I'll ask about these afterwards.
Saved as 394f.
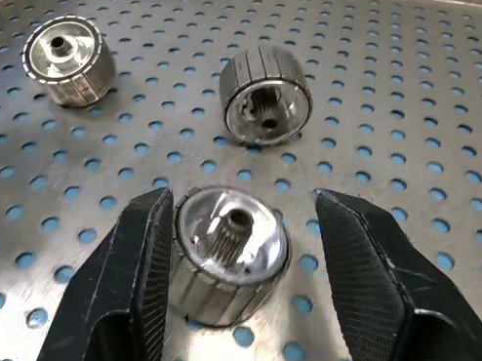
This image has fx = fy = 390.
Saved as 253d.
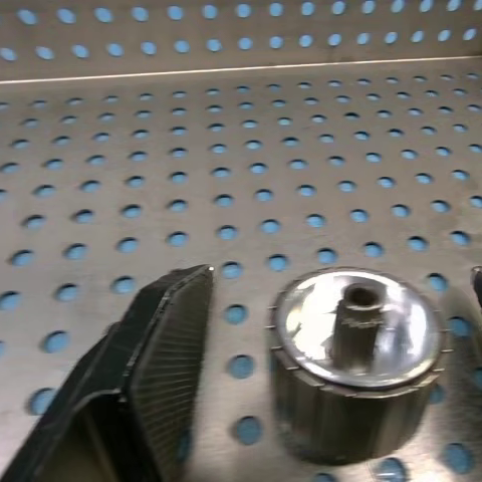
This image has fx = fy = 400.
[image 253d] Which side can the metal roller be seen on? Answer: Right
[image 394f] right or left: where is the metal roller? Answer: Left
